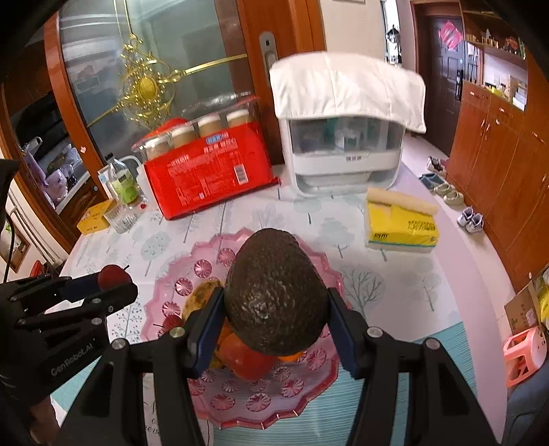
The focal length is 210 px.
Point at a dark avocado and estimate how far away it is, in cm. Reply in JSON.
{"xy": [275, 291], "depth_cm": 9.7}
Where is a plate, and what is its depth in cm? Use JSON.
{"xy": [225, 400], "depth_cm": 18.0}
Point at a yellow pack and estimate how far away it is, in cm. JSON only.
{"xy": [397, 228], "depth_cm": 30.1}
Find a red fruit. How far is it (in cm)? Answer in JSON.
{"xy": [248, 364], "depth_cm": 19.7}
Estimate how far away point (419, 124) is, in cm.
28.5
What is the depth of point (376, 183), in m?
0.432
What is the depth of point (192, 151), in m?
0.403
